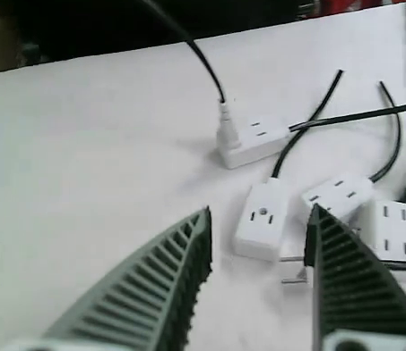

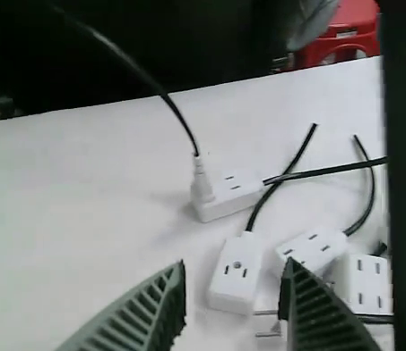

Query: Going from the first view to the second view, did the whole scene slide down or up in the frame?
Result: down
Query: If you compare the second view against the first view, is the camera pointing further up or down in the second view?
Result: up
